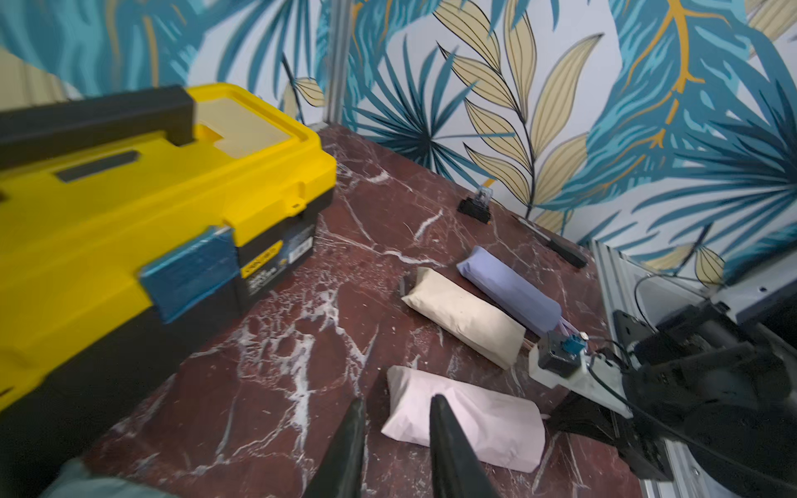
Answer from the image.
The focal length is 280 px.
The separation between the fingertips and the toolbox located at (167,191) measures 0.213 m.
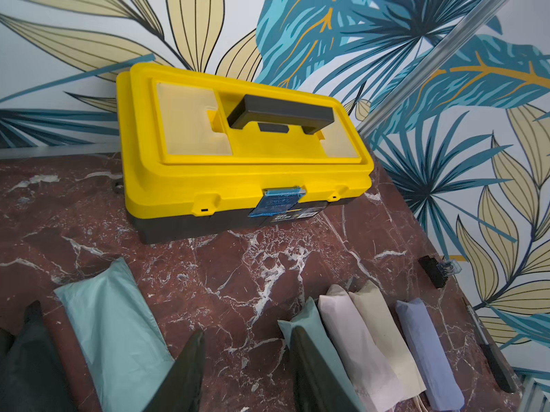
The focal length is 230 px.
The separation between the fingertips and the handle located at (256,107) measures 0.204 m.
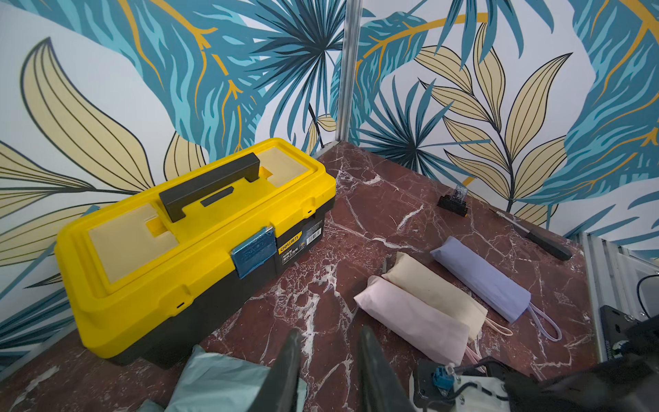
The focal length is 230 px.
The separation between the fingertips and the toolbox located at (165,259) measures 0.244 m.
